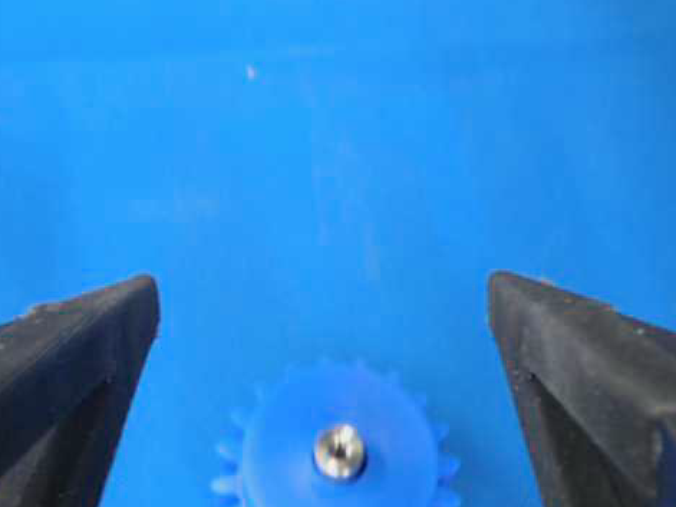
depth to the gear at <304, 503>: 0.219 m.
closer: the spot at <45, 48> or the shaft at <338, 450>: The shaft at <338, 450>.
the spot at <571, 35>–the gear at <304, 503> distance: 0.213 m.
the spot at <429, 193> depth estimate: 0.312 m.
sensor-to-spot at <571, 35> distance: 0.349 m.
camera range to the spot at <66, 486>: 0.122 m.
distance the spot at <429, 193> to the shaft at <338, 450>: 0.115 m.
